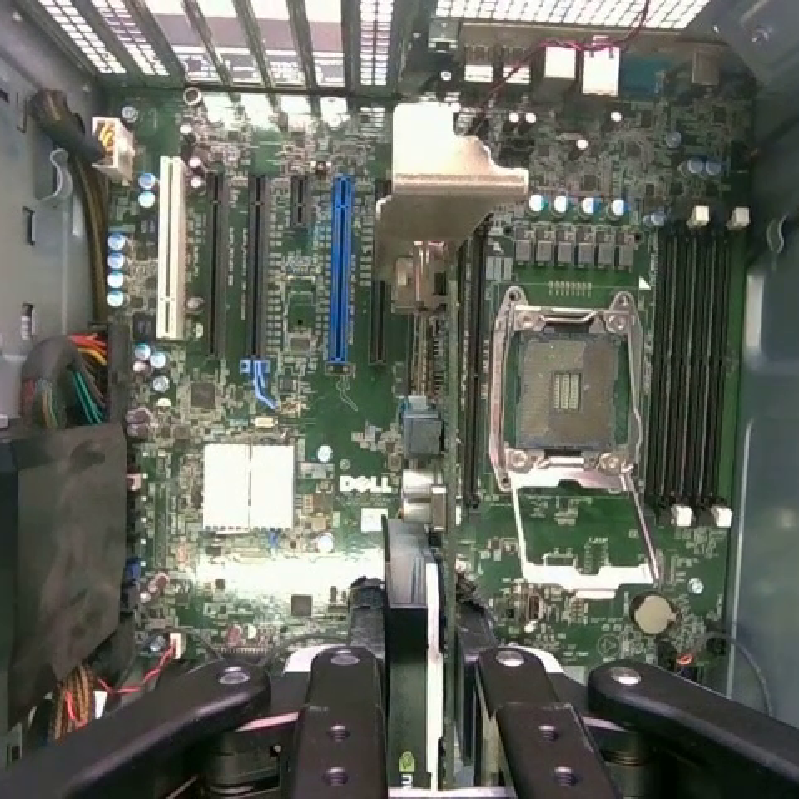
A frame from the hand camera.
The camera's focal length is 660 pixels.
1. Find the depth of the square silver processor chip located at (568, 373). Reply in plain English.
In this image, the depth of the square silver processor chip located at (568, 373) is roughly 33.0 centimetres.
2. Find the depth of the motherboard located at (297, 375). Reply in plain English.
In this image, the depth of the motherboard located at (297, 375) is roughly 32.8 centimetres.
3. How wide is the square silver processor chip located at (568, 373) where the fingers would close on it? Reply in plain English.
In reality, the square silver processor chip located at (568, 373) is 4.8 centimetres wide.
